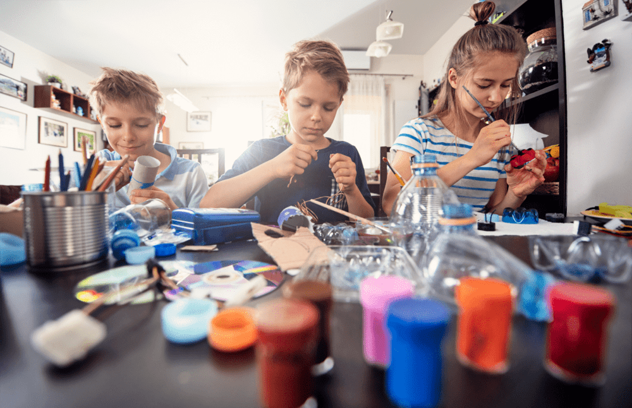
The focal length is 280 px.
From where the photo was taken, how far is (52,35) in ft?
10.4

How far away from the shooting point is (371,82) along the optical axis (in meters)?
4.29

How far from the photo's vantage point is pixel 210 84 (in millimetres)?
4941

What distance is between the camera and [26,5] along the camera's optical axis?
2619mm

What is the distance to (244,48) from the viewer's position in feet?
12.0

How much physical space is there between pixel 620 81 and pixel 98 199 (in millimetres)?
1681

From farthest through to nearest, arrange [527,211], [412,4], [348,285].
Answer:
[412,4]
[527,211]
[348,285]

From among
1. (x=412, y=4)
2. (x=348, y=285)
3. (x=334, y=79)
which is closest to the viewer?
(x=348, y=285)

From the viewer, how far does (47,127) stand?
11.9ft

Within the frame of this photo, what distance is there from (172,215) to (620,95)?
1.61 meters

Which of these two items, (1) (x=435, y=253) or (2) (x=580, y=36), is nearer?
(1) (x=435, y=253)

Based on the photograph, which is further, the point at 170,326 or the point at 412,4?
the point at 412,4

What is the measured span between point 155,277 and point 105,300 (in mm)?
62

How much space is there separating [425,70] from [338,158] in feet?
13.3

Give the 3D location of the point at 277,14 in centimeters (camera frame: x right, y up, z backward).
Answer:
(-40, 196, -295)

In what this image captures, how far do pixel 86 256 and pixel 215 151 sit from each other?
174 centimetres

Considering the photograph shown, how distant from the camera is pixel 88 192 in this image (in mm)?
417

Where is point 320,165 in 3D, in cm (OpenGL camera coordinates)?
(2, 16, -116)

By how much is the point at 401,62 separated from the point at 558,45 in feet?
11.3

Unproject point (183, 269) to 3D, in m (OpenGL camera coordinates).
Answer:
(-0.19, -0.09, -0.41)

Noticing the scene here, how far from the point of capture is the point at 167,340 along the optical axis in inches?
9.5

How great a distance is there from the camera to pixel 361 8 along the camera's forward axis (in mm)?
2932

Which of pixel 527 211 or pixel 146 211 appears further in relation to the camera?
pixel 527 211
